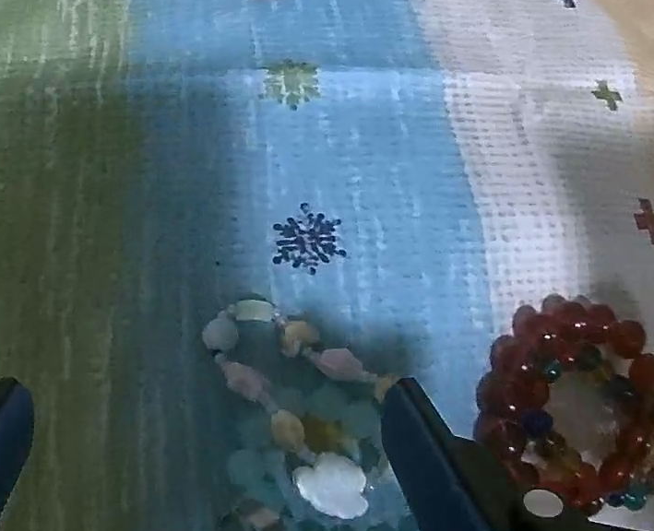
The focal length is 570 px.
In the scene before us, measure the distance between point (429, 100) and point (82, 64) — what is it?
12.9 centimetres

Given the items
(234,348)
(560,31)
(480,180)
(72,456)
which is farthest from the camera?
(560,31)

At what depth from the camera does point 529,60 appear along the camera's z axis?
221mm

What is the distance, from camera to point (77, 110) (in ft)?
0.579

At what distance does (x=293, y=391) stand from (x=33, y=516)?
0.082 m

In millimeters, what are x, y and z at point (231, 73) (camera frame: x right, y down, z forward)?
(-33, -69, 193)

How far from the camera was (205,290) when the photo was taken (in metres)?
0.165

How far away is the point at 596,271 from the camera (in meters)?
0.193

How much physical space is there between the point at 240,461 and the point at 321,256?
0.066 meters

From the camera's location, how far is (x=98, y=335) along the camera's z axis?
0.153 metres

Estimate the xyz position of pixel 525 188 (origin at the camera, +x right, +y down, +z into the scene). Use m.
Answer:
(0.073, -0.027, 0.198)

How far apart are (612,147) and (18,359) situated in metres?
0.233

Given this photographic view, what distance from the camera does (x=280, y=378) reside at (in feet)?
0.529

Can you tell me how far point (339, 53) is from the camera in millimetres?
205

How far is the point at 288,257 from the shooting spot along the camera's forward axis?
0.570ft

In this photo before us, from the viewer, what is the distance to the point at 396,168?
0.627ft

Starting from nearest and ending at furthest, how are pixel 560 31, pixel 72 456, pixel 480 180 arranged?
pixel 72 456, pixel 480 180, pixel 560 31

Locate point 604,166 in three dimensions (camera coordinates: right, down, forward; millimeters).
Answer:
(115, -38, 209)

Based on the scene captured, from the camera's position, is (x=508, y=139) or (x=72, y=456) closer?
(x=72, y=456)

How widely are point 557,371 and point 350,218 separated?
0.284 ft

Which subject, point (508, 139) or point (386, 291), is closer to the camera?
point (386, 291)

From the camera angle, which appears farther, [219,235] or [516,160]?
[516,160]
